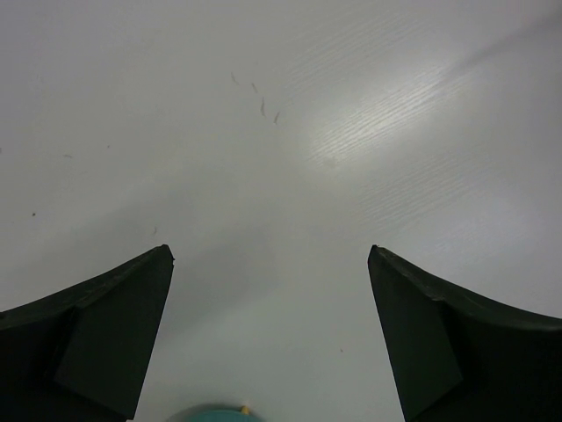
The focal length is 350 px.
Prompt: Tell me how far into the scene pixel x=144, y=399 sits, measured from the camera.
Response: Around 37.8cm.

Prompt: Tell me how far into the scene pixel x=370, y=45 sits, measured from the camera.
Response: Around 34.2cm.

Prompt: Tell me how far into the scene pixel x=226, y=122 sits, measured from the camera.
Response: Around 34.6cm.

